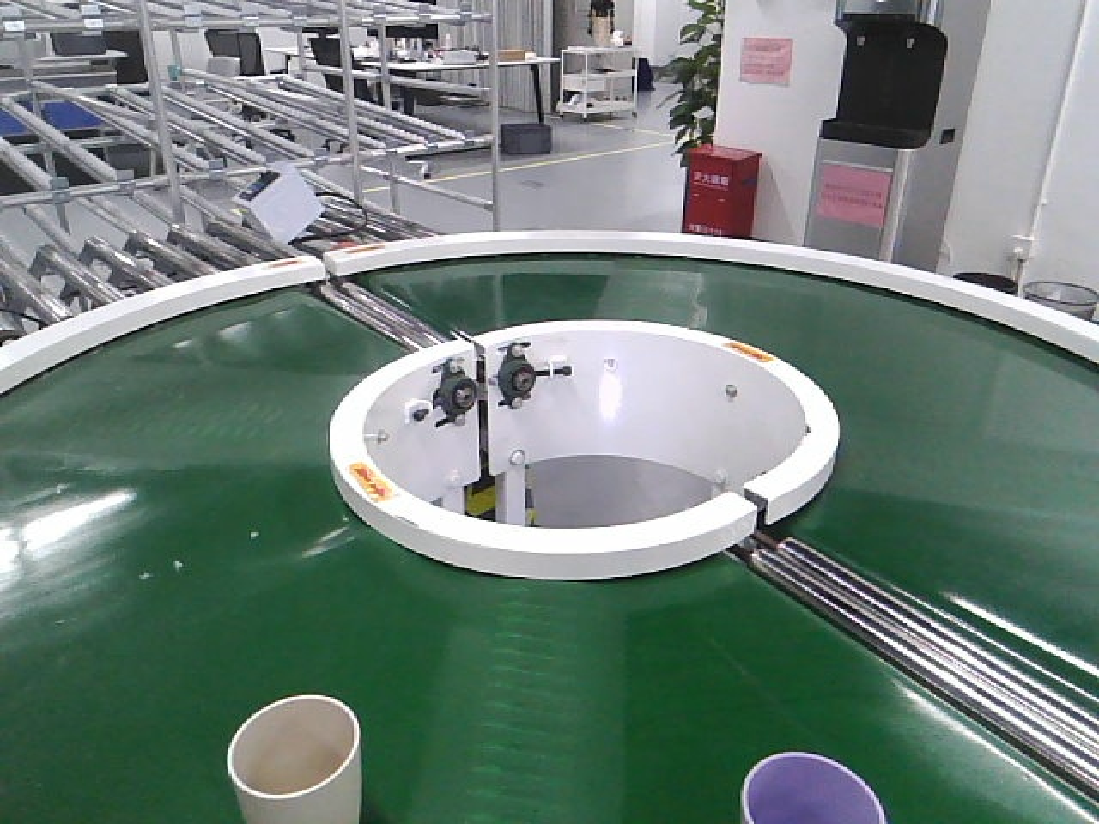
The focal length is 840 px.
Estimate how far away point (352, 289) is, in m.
1.700
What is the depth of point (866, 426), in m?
1.133
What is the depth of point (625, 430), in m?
1.390
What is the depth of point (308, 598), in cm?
81.0
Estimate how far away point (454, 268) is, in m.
1.776
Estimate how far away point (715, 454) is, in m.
1.311
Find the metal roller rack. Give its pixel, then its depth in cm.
(172, 150), 234.3 cm
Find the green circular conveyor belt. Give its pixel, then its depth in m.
(182, 551), 0.883 m
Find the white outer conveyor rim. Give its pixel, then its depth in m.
(24, 347), 1.256 m
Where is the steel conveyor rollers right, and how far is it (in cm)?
(941, 656), 75.2 cm
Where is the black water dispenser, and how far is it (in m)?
(885, 181), 3.249 m
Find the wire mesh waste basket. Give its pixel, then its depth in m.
(1058, 290), 3.120 m
